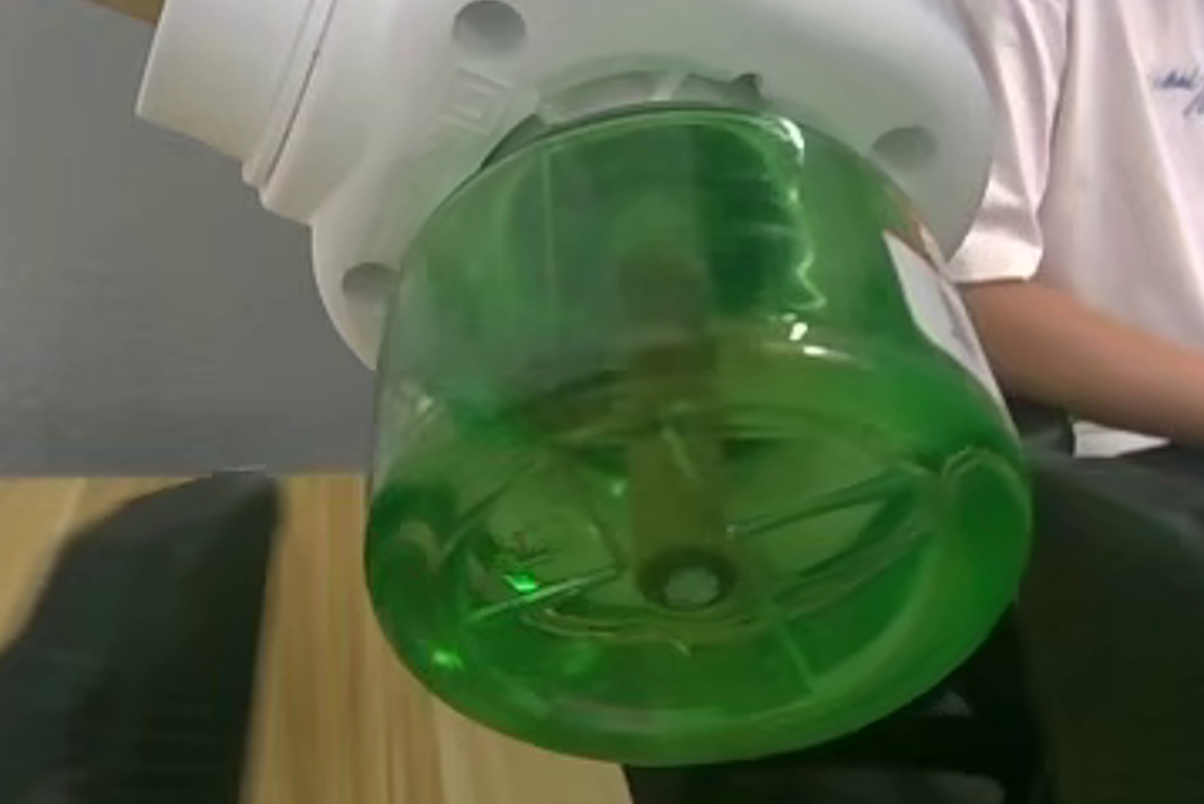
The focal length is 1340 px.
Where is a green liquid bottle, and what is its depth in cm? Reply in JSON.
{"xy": [704, 482], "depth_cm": 9.1}
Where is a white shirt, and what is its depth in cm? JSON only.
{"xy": [1195, 156], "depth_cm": 90.6}
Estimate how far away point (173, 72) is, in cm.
11.8
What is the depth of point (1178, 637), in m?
0.080
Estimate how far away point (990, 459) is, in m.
0.091
